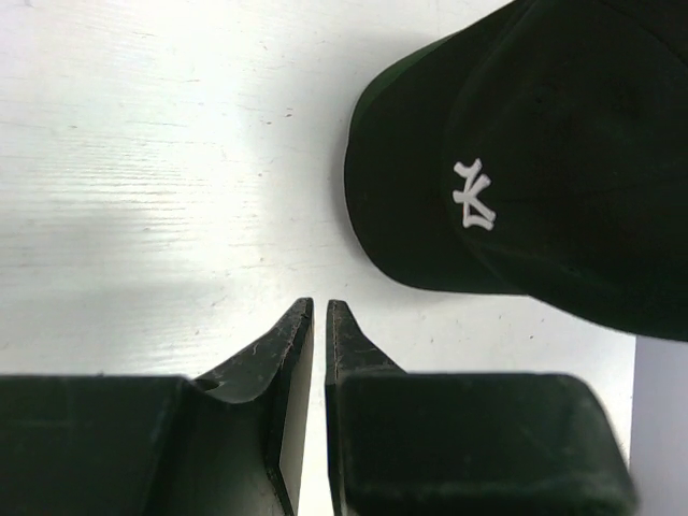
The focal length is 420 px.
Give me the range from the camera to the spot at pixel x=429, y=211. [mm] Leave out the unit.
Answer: 219
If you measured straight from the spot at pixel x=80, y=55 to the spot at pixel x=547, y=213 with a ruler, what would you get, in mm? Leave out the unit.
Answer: 245
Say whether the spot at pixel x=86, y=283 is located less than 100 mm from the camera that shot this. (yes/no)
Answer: no
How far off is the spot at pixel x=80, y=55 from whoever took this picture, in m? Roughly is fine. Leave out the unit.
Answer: 0.22
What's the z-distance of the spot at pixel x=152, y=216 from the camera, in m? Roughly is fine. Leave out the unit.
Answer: 0.25
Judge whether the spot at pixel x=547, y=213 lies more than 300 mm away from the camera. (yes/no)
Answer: no
